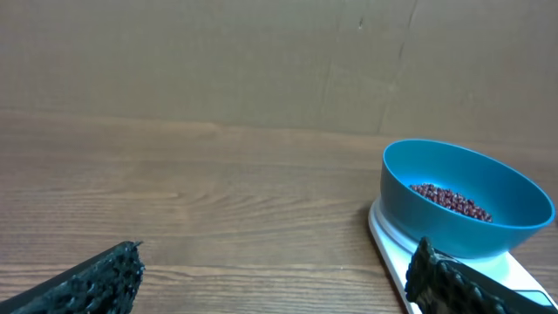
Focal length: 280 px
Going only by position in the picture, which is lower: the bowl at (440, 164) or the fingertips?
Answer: the fingertips
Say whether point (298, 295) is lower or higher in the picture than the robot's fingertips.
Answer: lower
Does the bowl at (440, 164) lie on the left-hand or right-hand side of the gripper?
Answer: right
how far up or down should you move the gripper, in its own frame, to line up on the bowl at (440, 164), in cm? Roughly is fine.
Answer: down: 11 cm
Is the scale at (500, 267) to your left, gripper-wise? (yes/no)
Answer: no
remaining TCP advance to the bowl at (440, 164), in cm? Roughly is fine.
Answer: about 27 cm
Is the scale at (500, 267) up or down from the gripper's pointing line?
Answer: down
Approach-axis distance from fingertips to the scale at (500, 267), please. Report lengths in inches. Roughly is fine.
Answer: about 6 in
